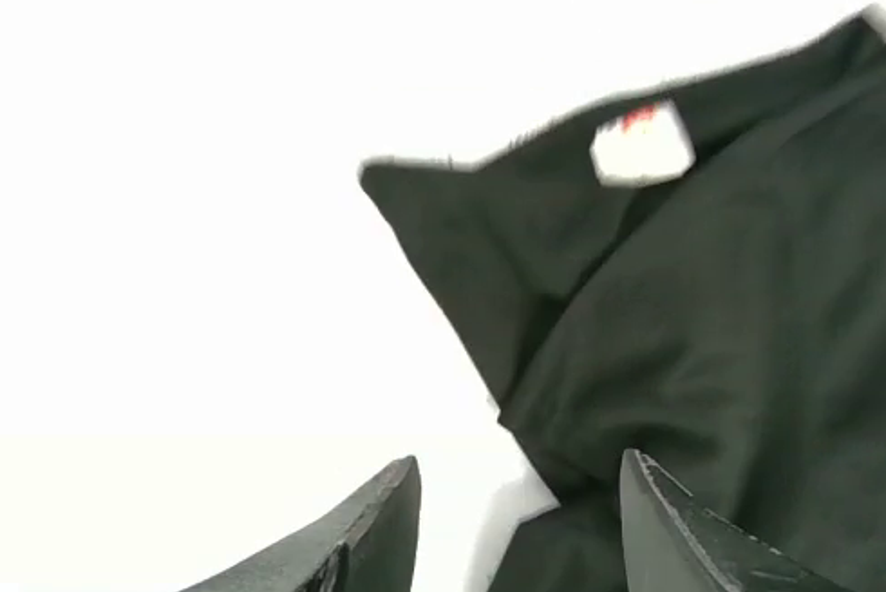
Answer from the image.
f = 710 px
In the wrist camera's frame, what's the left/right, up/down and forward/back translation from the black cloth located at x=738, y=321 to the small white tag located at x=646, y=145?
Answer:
1.3 inches to the left, 2.7 inches up and 0.2 inches forward
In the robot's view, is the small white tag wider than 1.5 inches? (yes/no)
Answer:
no
